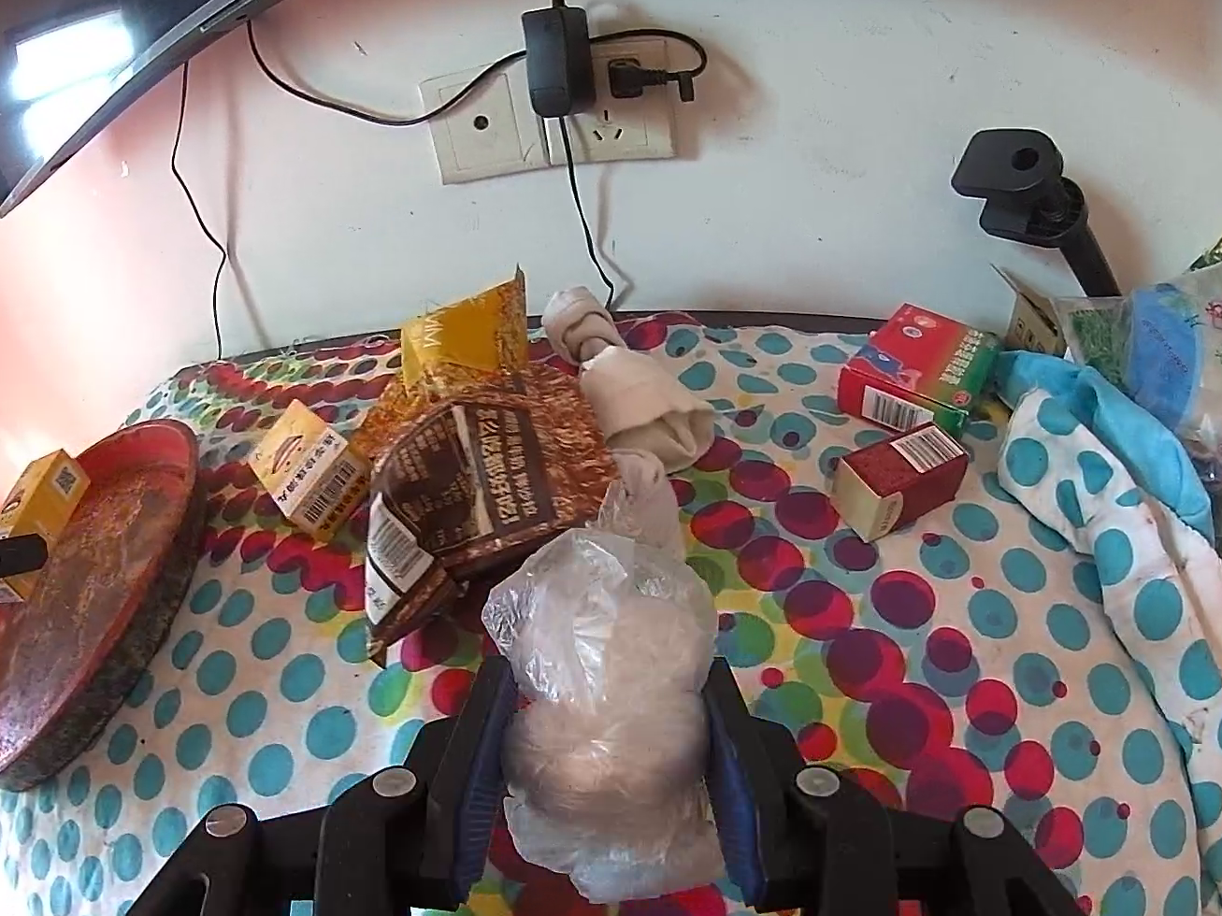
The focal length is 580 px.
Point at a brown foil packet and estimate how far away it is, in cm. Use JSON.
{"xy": [508, 463], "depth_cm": 19.8}
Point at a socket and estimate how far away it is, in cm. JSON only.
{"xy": [492, 134], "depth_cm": 32.4}
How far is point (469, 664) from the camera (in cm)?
22.0
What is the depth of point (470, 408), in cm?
20.8
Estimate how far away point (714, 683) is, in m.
0.105
